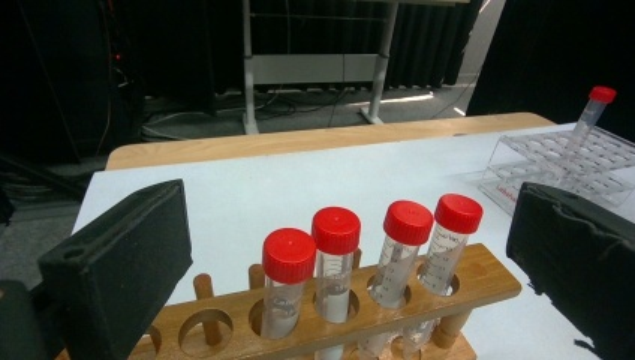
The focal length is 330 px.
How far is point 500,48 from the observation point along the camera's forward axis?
4.497 ft

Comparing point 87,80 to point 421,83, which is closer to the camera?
point 87,80

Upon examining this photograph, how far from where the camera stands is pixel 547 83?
1.253 m

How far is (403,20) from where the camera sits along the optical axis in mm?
2195

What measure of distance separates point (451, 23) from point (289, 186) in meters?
2.443

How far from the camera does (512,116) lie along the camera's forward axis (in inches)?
26.37

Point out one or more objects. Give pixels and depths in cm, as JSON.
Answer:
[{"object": "wooden rack", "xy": [479, 282], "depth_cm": 17.7}]

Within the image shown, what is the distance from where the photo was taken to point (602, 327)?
62 mm

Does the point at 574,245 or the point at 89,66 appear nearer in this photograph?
the point at 574,245

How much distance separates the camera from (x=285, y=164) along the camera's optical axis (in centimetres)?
41.4

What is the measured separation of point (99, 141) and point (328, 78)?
1.155m

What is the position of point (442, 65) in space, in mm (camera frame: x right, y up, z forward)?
(961, 890, 2494)

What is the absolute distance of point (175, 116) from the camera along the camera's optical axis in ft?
6.127

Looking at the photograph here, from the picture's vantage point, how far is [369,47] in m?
2.214

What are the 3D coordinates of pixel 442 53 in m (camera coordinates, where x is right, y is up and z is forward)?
(0.939, 0.960, 2.437)

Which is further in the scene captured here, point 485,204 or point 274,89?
point 274,89

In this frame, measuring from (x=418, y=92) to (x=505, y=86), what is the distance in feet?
3.760

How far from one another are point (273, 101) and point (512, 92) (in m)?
1.355
